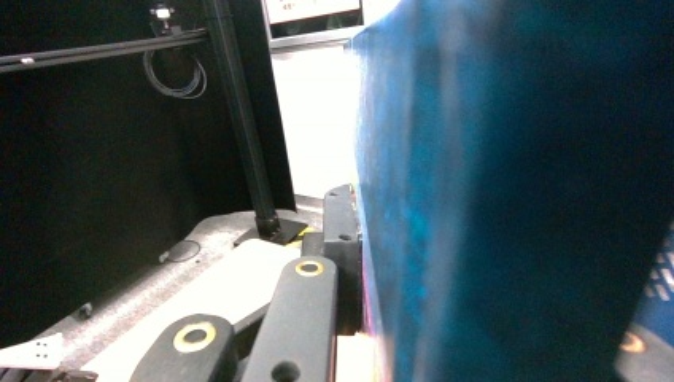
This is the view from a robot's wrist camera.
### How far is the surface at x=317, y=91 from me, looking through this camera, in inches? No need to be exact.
~67 inches

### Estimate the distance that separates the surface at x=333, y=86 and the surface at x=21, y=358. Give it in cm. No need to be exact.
~149 centimetres

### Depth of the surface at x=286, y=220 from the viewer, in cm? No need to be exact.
~197 centimetres

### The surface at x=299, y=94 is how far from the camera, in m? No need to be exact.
~1.77 metres

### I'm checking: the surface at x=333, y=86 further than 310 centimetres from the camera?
No

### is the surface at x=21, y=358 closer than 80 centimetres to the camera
Yes

